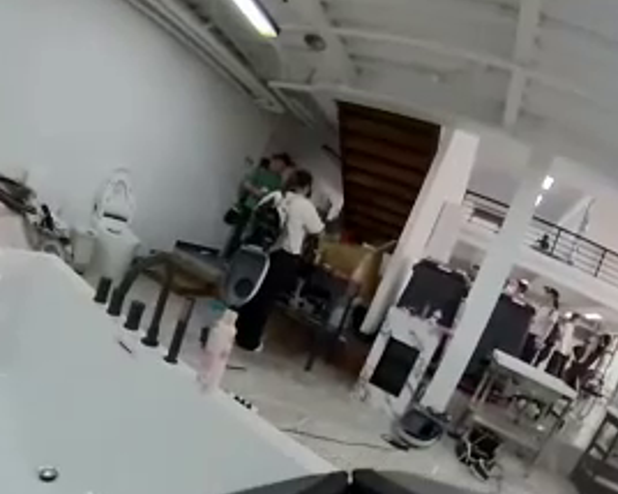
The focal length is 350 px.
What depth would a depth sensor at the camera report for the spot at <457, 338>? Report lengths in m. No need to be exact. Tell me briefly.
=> Looks like 2.7 meters.
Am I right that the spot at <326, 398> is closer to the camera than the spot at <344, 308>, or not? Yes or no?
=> yes
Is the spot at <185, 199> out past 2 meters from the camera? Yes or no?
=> yes
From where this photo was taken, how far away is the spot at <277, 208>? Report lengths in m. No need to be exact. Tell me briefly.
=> Estimated at 2.6 meters.
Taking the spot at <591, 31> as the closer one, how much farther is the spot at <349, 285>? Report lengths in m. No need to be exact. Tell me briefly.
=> Approximately 1.3 meters.
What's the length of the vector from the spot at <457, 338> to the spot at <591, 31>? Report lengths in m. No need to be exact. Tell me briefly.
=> ~2.4 meters
